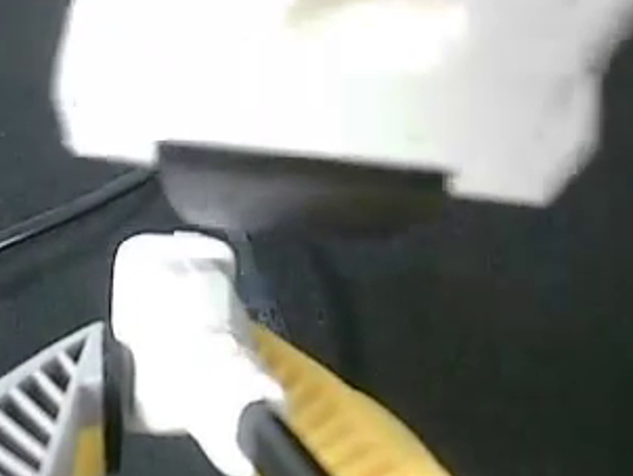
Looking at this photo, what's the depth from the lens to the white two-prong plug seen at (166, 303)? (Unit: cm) About 12.1 cm
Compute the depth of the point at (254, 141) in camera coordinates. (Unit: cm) About 8.8 cm
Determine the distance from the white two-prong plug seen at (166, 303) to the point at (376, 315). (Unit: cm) About 11.3 cm
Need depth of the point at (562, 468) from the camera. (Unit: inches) About 7.8 in
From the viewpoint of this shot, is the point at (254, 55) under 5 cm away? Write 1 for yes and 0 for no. 0
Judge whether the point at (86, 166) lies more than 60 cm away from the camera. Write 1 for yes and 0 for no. 0
